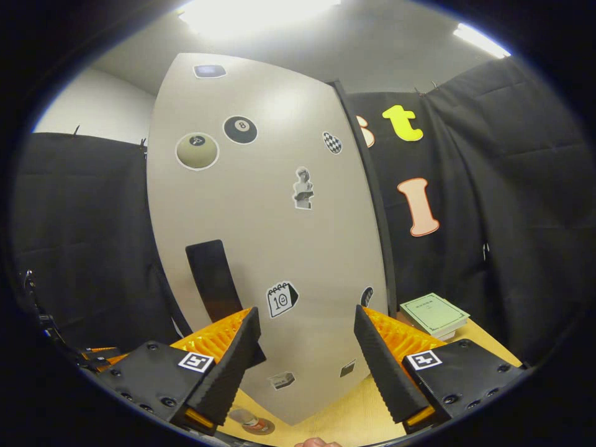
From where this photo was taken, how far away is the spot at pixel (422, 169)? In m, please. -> 0.797 metres.
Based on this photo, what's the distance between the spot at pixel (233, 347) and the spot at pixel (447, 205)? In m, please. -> 1.011 metres.
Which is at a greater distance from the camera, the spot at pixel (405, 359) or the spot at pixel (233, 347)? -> The spot at pixel (233, 347).
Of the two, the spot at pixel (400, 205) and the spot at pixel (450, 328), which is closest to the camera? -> The spot at pixel (450, 328).
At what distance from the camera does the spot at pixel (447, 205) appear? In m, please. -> 0.745 metres.
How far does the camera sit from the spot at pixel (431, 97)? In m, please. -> 0.742 metres.
